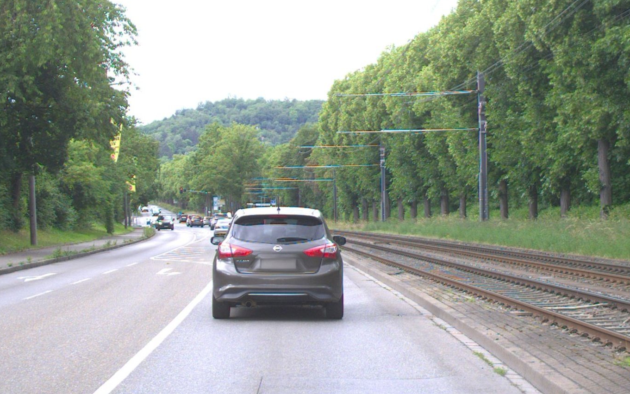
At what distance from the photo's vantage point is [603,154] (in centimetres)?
6779

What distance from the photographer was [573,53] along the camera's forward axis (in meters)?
63.1

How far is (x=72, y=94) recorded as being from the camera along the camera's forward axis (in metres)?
62.1

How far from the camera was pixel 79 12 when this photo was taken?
2202 inches

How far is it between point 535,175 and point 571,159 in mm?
9854

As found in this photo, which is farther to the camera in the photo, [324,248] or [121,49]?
[121,49]

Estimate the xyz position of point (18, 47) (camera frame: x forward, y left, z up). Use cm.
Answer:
(6083, 1136, 567)

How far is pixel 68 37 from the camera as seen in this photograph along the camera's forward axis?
2165 inches

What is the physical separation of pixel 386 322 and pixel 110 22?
132 feet

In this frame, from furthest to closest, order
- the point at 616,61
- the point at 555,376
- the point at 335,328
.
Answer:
the point at 616,61 → the point at 335,328 → the point at 555,376

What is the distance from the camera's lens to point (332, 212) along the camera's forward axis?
21.6 meters

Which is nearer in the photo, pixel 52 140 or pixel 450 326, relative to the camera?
pixel 450 326

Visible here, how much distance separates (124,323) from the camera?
20.4 meters

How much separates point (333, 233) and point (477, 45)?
60.3m

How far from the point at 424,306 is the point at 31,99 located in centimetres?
3911

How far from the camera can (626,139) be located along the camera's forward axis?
64.8 metres

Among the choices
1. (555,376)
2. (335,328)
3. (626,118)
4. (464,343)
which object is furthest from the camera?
(626,118)

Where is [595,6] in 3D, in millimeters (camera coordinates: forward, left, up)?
(57083, -10074, 6789)

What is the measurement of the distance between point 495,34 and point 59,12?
29664 mm

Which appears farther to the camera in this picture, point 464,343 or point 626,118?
point 626,118

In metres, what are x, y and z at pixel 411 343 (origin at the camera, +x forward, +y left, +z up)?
(17.66, -1.08, -1.62)

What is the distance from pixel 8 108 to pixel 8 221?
1428 cm

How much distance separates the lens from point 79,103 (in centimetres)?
6214
